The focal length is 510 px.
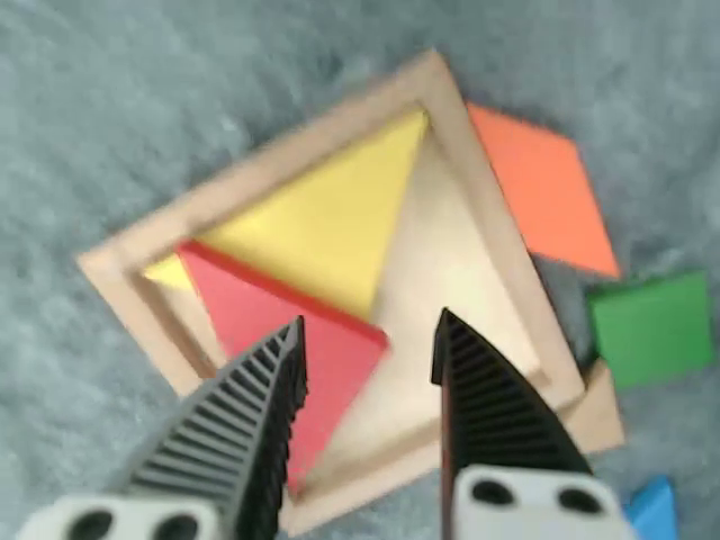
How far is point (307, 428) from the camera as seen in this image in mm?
167

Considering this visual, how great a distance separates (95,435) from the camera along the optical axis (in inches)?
7.03

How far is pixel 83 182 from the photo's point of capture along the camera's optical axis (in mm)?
153

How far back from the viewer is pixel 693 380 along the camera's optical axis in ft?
0.611

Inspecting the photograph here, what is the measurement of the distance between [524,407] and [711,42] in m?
0.134

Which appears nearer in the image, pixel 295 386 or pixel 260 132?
pixel 295 386

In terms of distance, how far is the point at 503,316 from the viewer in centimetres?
17.3

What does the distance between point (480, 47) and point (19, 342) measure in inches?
6.77

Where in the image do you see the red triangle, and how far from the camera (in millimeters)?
(266, 309), 151 millimeters

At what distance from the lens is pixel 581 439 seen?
0.593 ft

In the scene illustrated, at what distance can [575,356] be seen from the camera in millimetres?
181

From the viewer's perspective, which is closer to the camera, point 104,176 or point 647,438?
point 104,176

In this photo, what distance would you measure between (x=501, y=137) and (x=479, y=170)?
0.037 feet

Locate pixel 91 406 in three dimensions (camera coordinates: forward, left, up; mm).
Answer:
(175, 91, -47)

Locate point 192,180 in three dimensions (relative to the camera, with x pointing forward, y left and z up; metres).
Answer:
(0.155, 0.050, 0.027)

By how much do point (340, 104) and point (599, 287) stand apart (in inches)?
4.17

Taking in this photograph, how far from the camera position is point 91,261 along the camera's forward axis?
0.151 meters

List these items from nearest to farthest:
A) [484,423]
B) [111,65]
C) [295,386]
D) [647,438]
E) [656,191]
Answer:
[484,423] < [295,386] < [111,65] < [656,191] < [647,438]

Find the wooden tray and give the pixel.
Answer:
(270,168)
